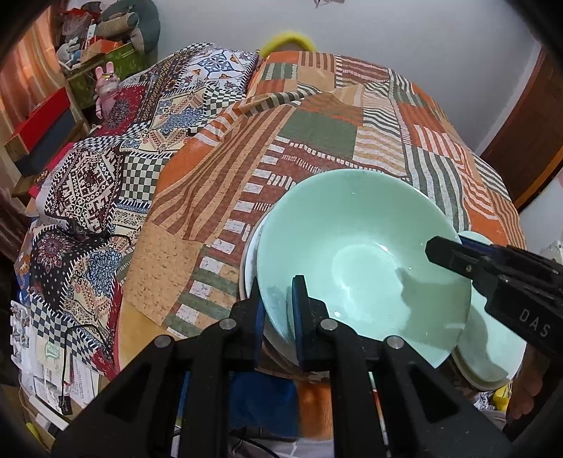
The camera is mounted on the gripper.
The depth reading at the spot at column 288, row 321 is 98 millimeters.
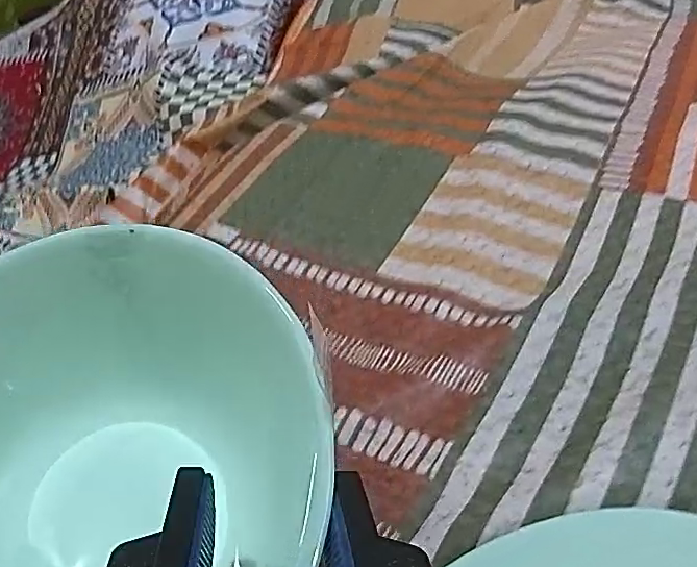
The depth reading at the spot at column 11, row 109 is 766 millimeters.
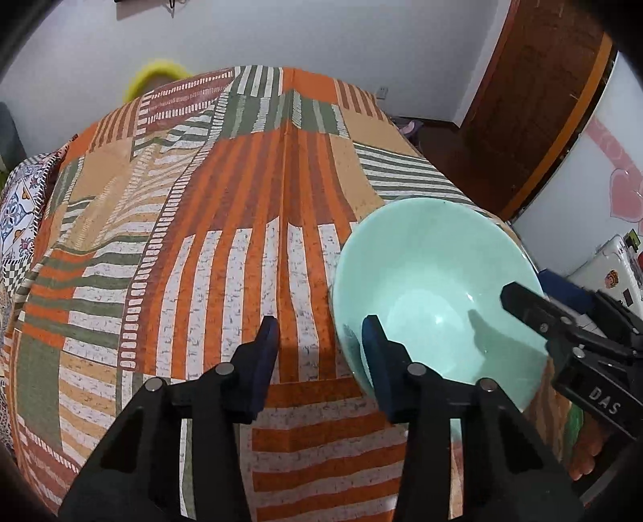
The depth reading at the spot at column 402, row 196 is 229 millimeters.
